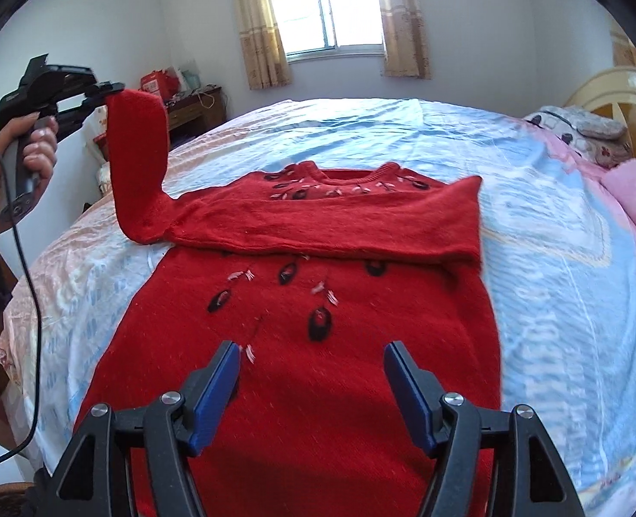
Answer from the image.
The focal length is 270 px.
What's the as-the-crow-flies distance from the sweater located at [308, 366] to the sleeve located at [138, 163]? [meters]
roughly 0.341 meters
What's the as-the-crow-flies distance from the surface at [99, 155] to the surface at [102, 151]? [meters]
roughly 0.049 meters
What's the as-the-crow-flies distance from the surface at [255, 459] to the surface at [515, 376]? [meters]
roughly 0.191 meters
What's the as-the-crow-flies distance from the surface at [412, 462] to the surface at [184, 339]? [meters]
roughly 0.198 meters
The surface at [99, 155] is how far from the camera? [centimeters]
roughly 151.0 centimeters
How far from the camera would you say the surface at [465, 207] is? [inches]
roughly 10.1 inches
